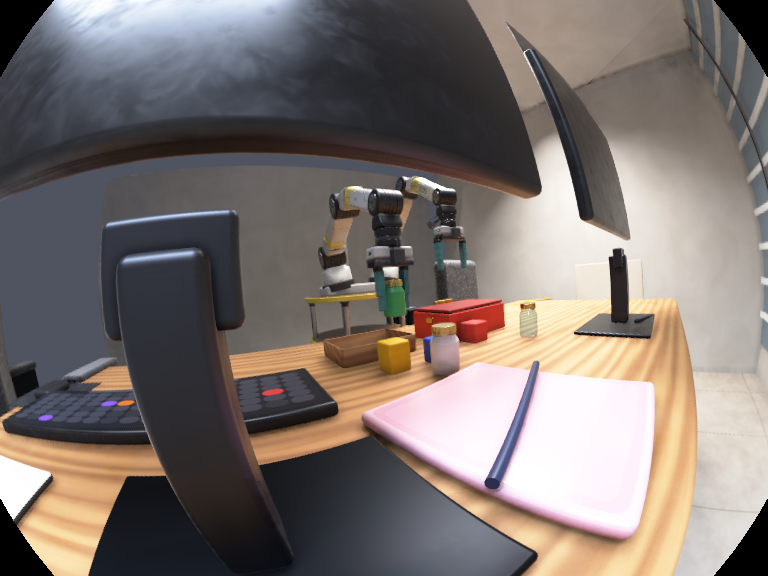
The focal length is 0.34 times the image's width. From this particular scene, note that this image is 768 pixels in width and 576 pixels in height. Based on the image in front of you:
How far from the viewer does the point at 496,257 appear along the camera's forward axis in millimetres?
2908

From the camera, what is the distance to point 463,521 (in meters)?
0.137

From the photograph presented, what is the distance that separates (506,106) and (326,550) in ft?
1.531

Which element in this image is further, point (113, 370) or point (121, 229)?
point (113, 370)

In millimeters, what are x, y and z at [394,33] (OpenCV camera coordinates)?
(10, -239, 165)

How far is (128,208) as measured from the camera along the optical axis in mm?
2134

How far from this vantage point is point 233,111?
0.351 ft

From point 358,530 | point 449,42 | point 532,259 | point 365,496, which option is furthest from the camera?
point 532,259

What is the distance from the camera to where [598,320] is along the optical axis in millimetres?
663

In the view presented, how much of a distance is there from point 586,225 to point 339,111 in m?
2.639

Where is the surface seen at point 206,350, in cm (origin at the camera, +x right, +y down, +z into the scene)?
(-7.6, 2.7, 9.3)

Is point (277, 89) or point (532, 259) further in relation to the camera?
point (532, 259)

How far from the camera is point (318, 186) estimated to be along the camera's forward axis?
3.481 metres

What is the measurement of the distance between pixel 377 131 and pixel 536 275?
2815 mm

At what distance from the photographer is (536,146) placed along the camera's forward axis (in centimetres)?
219.4

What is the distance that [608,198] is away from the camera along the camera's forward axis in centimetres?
51.2

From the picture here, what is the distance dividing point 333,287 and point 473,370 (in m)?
0.895

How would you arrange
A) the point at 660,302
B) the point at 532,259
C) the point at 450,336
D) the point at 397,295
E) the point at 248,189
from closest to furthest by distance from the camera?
the point at 450,336
the point at 397,295
the point at 660,302
the point at 532,259
the point at 248,189

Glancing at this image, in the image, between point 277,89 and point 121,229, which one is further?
point 277,89

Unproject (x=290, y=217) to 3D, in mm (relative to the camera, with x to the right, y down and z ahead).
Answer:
(-1246, -940, 3283)

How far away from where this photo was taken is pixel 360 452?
25.3 centimetres

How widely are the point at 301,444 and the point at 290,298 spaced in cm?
317.7

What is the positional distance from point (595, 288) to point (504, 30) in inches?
90.60
